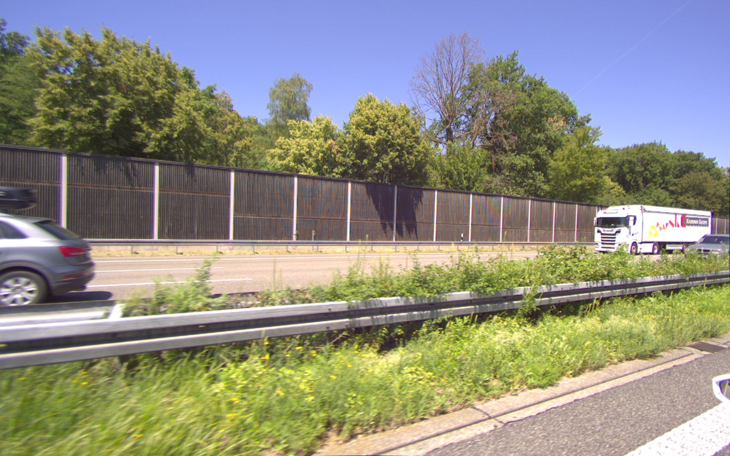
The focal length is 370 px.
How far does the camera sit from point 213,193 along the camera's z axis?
72.8ft

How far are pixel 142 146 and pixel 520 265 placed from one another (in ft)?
76.8

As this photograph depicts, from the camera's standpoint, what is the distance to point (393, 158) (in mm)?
26698

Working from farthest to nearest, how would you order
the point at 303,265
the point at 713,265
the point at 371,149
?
the point at 371,149
the point at 303,265
the point at 713,265

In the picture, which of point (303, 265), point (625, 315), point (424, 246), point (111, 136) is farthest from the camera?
point (424, 246)

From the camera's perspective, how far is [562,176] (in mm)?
43257

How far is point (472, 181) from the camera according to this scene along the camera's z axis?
34.5m

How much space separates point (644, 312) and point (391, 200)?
23.2 metres

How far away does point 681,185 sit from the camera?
65.6m

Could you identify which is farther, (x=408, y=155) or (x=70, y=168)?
(x=408, y=155)

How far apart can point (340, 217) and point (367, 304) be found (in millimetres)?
22552

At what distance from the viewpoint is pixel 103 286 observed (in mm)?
6418

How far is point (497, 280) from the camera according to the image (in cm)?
519

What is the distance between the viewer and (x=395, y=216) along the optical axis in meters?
28.9

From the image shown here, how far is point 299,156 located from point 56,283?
2319cm

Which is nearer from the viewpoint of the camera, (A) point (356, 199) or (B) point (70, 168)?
(B) point (70, 168)

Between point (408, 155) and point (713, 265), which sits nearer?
point (713, 265)

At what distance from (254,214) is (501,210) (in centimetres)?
2286

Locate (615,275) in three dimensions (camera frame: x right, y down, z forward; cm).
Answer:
(456, 79, 690)

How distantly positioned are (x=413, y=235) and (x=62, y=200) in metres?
22.0

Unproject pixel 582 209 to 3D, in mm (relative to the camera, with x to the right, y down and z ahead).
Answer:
(24116, -2323, 41994)

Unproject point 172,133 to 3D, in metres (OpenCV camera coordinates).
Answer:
(-10.86, -5.21, 20.85)

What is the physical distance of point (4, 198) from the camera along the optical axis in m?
17.6
